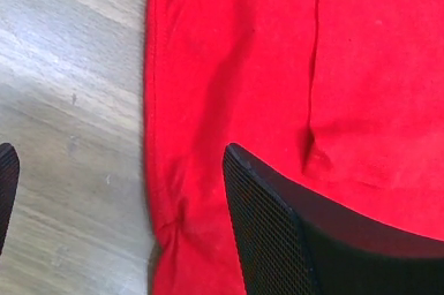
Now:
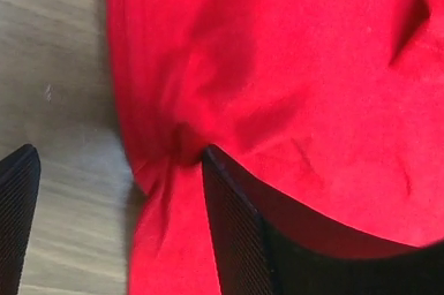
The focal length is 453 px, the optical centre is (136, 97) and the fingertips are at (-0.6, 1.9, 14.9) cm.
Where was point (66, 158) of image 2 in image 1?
[113, 224]
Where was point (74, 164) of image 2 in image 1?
[118, 228]
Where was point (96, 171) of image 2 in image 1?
[132, 235]
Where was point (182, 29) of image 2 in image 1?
[185, 143]
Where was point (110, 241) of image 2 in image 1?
[138, 293]
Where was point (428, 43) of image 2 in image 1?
[318, 155]
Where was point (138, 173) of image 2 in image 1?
[158, 232]
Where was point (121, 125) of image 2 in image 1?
[149, 199]
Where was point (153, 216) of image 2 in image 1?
[167, 265]
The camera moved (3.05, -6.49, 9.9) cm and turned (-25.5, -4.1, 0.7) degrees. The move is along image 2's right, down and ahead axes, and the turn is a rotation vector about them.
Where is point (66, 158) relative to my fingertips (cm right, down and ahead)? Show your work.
Match in image 1: (113, 224)
Lens distortion: small
Corrected for the turn = (113, 224) rotated by (25.5, 4.1, -0.7) degrees = (146, 18)
Disparity in y = 18 - 158 = -140 px
Pixels from centre = 18 - 97 = -79 px
Depth = (focal length * move down - pixels from centre * move ahead) / disparity = (453 * (-6.49) - (-79) * 9.9) / (-140) = (-2939.97 - (-782.1)) / (-140) = -2157.87 / (-140) = 15.4 cm
Right of the camera = (x - centre x) * depth / focal length = (66 - 136) * 15.4 / 453 = -2.4 cm
Down from the camera = (y - centre y) * depth / focal length = (158 - 97) * 15.4 / 453 = 2.1 cm
From the fingertips = (right, down, depth) - fingertips = (-2.4, 2.1, 15.4) - (-0.6, 1.9, 14.9) = (-1.8, 0.2, 0.5) cm
Between the fingers? yes
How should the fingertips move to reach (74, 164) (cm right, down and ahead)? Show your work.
Match in image 1: (118, 228)
Lens distortion: small
Corrected for the turn = (118, 228) rotated by (25.5, 4.1, -0.7) degrees = (151, 22)
Disparity in y = 22 - 164 = -142 px
Pixels from centre = 22 - 97 = -75 px
Depth = (focal length * move down - pixels from centre * move ahead) / disparity = (453 * (-6.49) - (-75) * 9.9) / (-142) = (-2939.97 - (-742.5)) / (-142) = -2197.47 / (-142) = 15.5 cm
Right of the camera = (x - centre x) * depth / focal length = (74 - 136) * 15.5 / 453 = -2.1 cm
Down from the camera = (y - centre y) * depth / focal length = (164 - 97) * 15.5 / 453 = 2.3 cm
From the fingertips = (right, down, depth) - fingertips = (-2.1, 2.3, 15.5) - (-0.6, 1.9, 14.9) = (-1.5, 0.4, 0.6) cm
Between the fingers? yes
